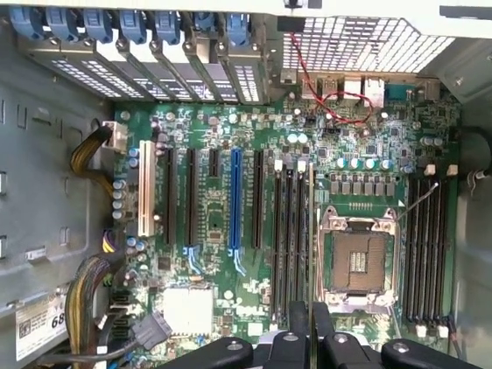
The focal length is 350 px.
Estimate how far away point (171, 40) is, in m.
0.201
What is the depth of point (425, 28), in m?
0.178
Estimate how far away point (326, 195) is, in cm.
32.0
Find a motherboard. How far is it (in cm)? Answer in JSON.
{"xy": [251, 209], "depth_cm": 32.0}
